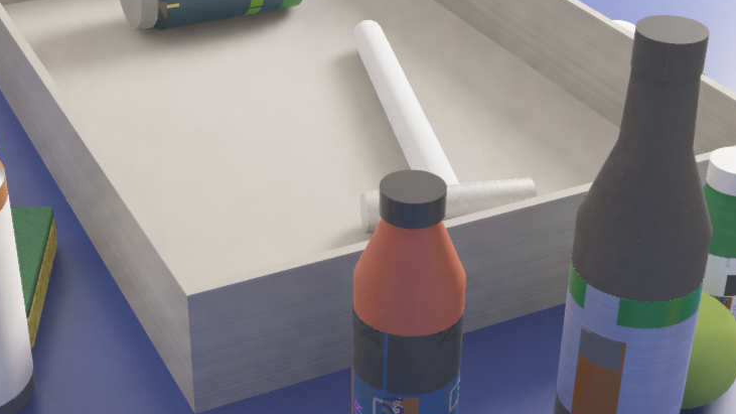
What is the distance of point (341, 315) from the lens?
692mm

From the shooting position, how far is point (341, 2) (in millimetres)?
1160

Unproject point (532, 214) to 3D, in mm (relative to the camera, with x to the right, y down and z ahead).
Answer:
(91, 4, 722)

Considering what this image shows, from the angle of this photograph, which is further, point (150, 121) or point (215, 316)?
point (150, 121)

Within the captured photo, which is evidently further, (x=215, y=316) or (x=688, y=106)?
(x=215, y=316)

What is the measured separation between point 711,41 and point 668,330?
580mm

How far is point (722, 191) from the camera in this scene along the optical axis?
678mm

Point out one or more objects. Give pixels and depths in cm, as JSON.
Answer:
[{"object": "bottle", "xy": [637, 264], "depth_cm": 56.1}, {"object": "hammer", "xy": [422, 137], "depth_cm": 88.6}]

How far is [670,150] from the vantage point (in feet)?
1.798

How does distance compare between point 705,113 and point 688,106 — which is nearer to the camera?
point 688,106

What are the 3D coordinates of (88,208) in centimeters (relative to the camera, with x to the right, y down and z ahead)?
(-17.4, 0.1, 80.5)

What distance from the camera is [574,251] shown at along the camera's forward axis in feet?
1.937

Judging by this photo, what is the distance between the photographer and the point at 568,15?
0.983 metres

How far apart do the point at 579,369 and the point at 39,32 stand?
2.147 feet

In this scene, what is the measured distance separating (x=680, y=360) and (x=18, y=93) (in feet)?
1.781

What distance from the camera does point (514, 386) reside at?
0.701 metres

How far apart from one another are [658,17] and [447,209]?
0.960ft

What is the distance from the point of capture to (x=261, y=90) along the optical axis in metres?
1.003
